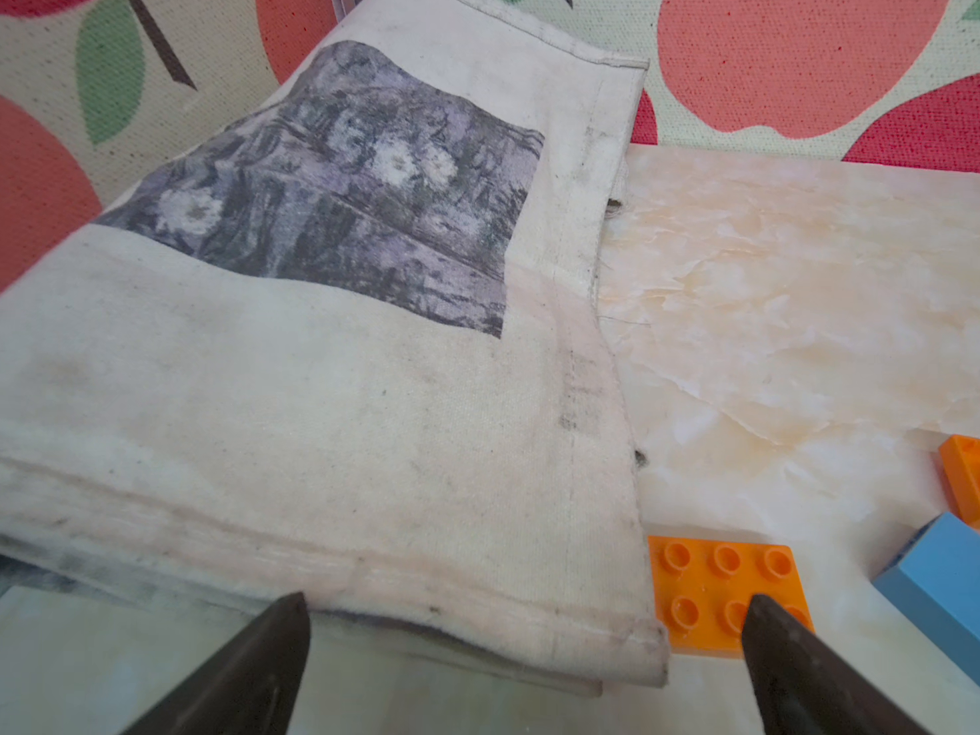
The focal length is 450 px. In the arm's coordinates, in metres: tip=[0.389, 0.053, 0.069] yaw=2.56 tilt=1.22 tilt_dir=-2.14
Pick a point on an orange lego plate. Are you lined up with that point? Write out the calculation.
Orange lego plate: at (708, 575)
Going straight down, the gripper lands at: (526, 638)
Error right in the image: about 0.059 m
Error up in the image: about 0.025 m
Image right, in the arm's axes = (cos(yaw), sin(yaw)) = (cos(2.56), sin(2.56)) = (-0.836, 0.549)
Image up, in the arm's axes = (-sin(yaw), cos(yaw)) = (-0.549, -0.836)
Move = error right * image right + error up * image up = 0.059 * (-0.836, 0.549) + 0.025 * (-0.549, -0.836) = (-0.063, 0.011) m
New position = tip + move = (0.389, 0.053) + (-0.063, 0.011) = (0.326, 0.064) m
Length of the move = sqrt((-0.063)^2 + 0.011^2) = 0.064 m
Lined up (within 0.02 m)? 0.064 >= 0.02, so no
